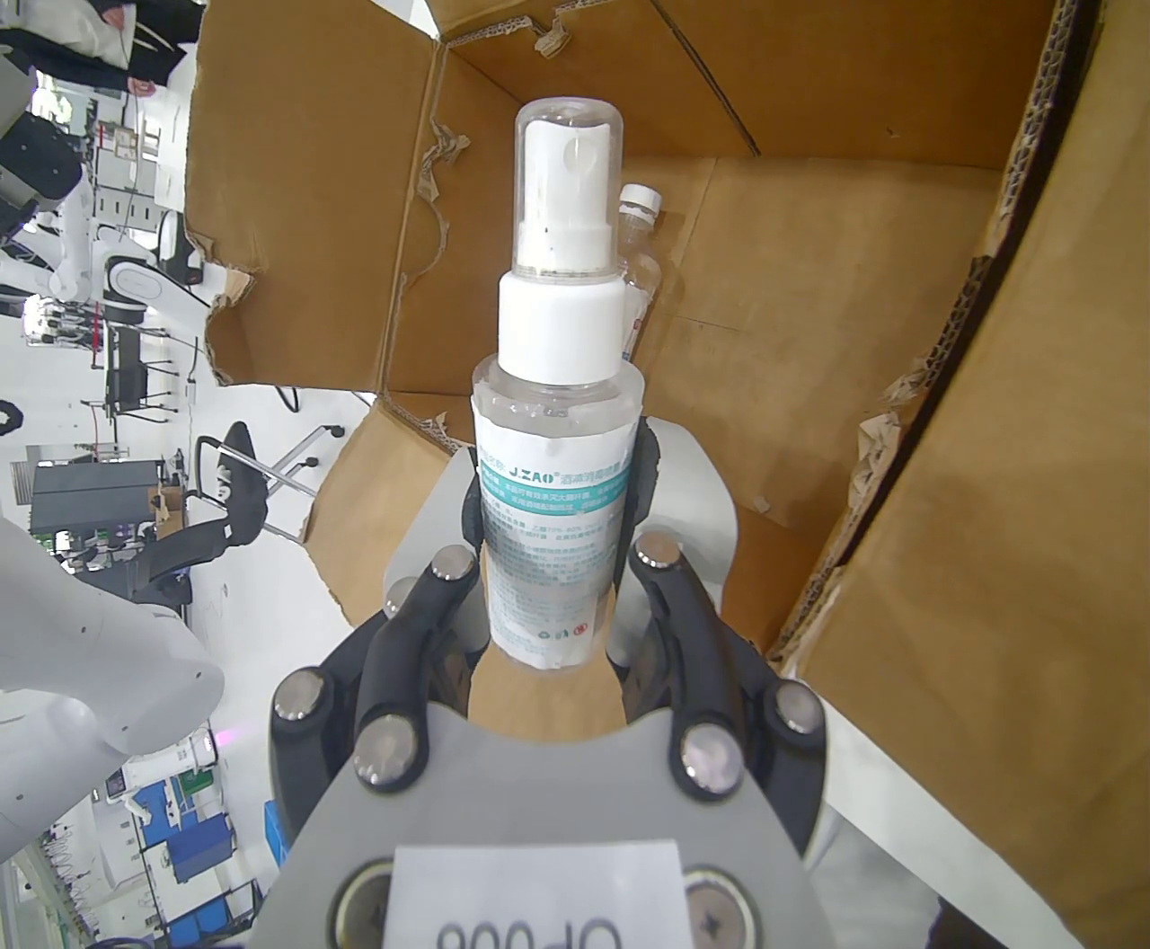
**Question:** How wide should I open the fingers to get around the spray bottle located at x=557, y=403?
**Answer:** Probably around 1.4 in.

**Question:** how far away is the spray bottle located at x=557, y=403 from the camera in this shot
**Answer:** 3.3 in from the camera.

**Question:** Need to know how long the spray bottle located at x=557, y=403 is before moving on.
**Answer:** Around 5.2 in, longest side.

